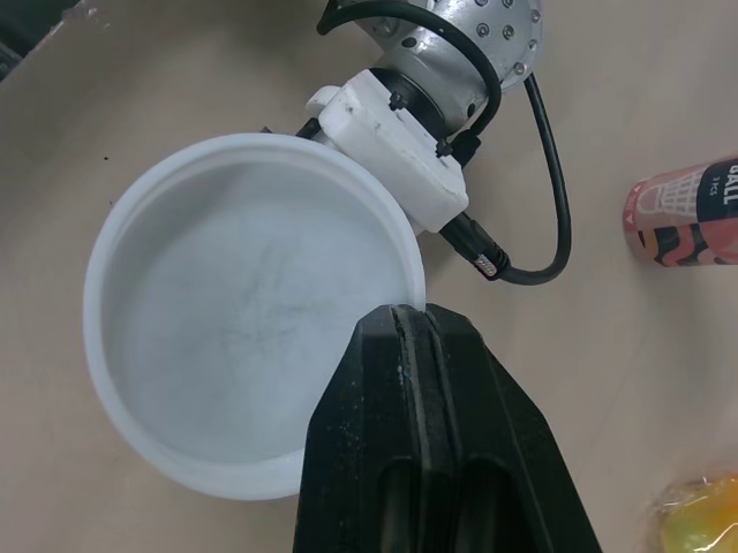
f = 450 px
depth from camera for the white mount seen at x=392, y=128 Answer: Approximately 124 mm.
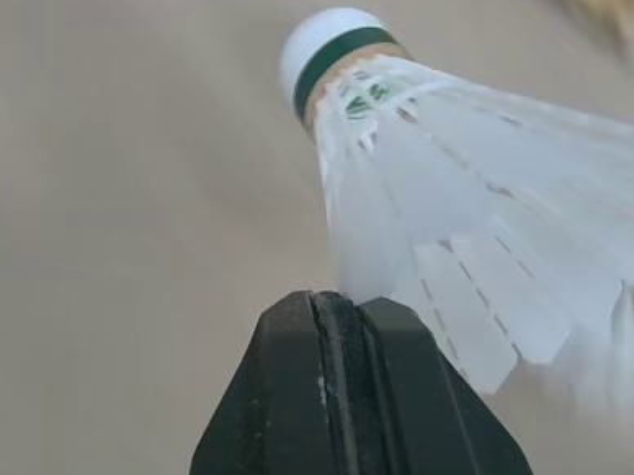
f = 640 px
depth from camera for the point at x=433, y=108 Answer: Approximately 126 mm.
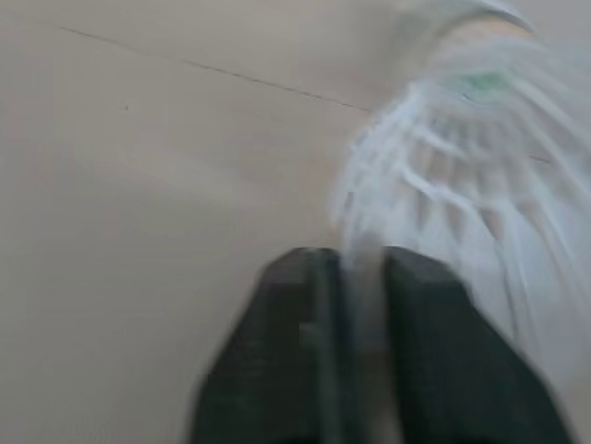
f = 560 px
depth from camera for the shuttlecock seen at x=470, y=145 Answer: Approximately 113 mm.
